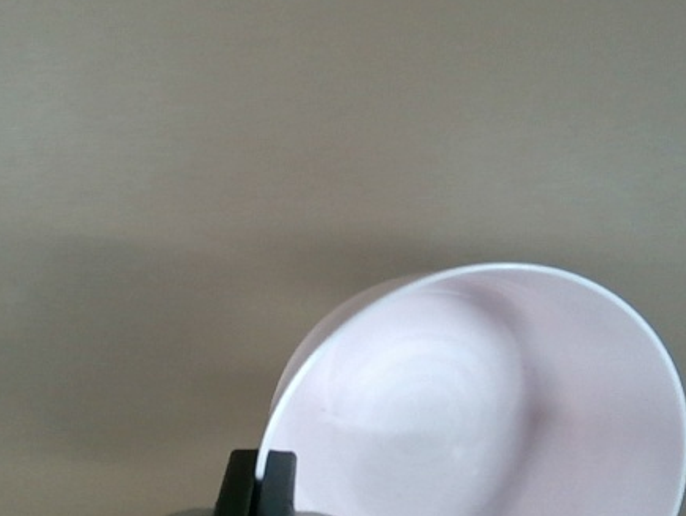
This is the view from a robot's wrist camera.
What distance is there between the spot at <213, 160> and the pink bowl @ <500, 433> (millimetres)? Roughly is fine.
That's roughly 200 mm.
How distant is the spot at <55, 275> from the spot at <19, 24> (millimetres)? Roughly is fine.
I get 127 mm.
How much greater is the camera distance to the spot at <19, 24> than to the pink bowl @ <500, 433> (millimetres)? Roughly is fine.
by 82 mm
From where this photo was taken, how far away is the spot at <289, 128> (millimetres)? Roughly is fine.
I'd estimate 330 mm.
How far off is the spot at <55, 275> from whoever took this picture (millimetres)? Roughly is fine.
311 mm, roughly.
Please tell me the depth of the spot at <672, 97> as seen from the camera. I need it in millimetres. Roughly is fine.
Looks like 375 mm.
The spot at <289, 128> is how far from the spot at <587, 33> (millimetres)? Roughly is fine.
About 179 mm apart.
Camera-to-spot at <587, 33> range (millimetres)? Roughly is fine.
It's 359 mm away.
